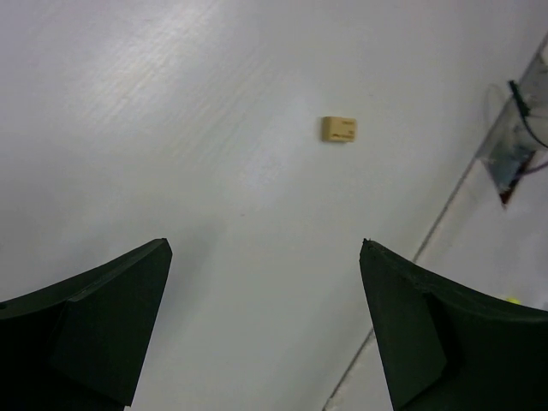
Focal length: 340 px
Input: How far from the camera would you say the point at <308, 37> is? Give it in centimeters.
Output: About 29.5 cm.
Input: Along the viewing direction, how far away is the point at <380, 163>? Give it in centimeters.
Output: About 36.8 cm.
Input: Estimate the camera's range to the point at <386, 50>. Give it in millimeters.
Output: About 346 mm.
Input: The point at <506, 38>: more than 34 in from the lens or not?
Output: No.
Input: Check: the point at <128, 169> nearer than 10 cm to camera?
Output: No.
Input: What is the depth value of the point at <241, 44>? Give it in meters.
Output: About 0.265 m.
